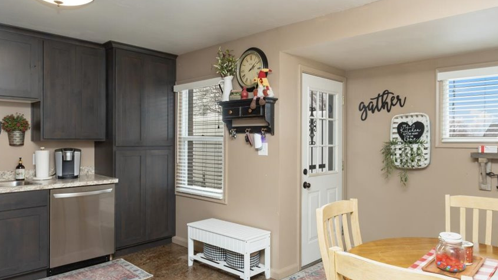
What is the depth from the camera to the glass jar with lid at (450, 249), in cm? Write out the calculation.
Edges: (450, 232), (450, 273)
Physical size across the line of sight ≈ 20.1 cm
Apparent size = 273 − 232 = 41 px
Focal length ≈ 370 px
Depth = focal length × physical size / apparent size = 370 × 20.1 / 41 = 181.4 cm
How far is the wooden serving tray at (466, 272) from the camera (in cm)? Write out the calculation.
Edges: (422, 268), (481, 265)
Physical size across the line of sight ≈ 29.5 cm
Apparent size = √((481 − 422)² + (268 − 265)²) = 59 px
Depth = focal length × physical size / apparent size = 370 × 29.5 / 59 = 185.0 cm
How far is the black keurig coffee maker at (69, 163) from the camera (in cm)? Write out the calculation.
Edges: (67, 147), (67, 178)
Physical size across the line of sight ≈ 34.9 cm
Apparent size = 178 − 147 = 31 px
Depth = focal length × physical size / apparent size = 370 × 34.9 / 31 = 416.5 cm
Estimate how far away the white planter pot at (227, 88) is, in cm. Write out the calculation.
Edges: (226, 75), (225, 101)
Physical size across the line of sight ≈ 27.6 cm
Apparent size = √((226 − 225)² + (101 − 75)²) = 26 px
Depth = focal length × physical size / apparent size = 370 × 27.6 / 26 = 392.8 cm
